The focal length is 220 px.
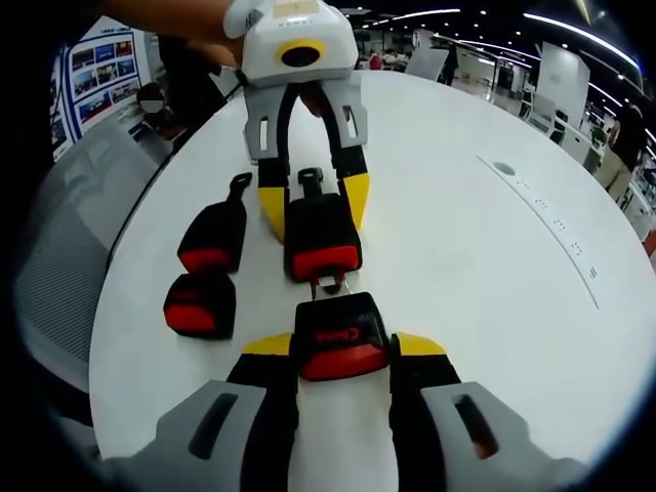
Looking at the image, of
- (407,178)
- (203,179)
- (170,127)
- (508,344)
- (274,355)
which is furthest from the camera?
(170,127)

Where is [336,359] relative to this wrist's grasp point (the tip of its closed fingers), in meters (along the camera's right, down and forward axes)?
(-0.003, -0.003, -0.028)

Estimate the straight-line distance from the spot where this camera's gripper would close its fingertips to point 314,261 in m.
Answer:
0.054

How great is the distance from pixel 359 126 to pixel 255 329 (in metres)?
0.168

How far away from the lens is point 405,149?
0.290 meters

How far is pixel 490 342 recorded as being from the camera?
110 mm

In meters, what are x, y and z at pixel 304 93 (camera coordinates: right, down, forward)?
(-0.027, -0.130, 0.157)

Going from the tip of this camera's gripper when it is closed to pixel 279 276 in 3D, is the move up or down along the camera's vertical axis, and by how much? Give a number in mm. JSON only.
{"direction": "up", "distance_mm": 36}

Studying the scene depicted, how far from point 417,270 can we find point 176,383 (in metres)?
0.203

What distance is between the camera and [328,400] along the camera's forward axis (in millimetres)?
101

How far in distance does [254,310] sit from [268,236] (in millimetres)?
71

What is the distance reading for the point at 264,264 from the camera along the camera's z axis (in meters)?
0.167

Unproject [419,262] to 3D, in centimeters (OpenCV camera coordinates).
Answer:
(6.5, 1.6, 15.9)

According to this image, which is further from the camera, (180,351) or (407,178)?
(407,178)

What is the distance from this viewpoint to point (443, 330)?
12.3cm

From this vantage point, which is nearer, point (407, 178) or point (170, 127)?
point (407, 178)

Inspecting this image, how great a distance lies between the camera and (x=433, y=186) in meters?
0.225

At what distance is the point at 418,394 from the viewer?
55 millimetres

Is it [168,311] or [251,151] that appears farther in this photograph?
[251,151]

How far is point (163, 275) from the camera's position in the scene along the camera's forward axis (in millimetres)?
164

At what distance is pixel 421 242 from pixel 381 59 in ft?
20.029

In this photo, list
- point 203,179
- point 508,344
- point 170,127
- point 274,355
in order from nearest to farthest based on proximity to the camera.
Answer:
1. point 274,355
2. point 508,344
3. point 203,179
4. point 170,127

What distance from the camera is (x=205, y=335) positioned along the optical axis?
117mm

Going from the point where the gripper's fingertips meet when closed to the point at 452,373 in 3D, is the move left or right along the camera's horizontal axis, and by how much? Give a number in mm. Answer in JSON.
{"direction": "right", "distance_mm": 40}

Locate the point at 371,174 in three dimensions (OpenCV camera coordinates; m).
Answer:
(0.042, -0.078, 0.243)

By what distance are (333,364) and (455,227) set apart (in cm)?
16.0

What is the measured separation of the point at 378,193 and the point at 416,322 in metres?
0.138
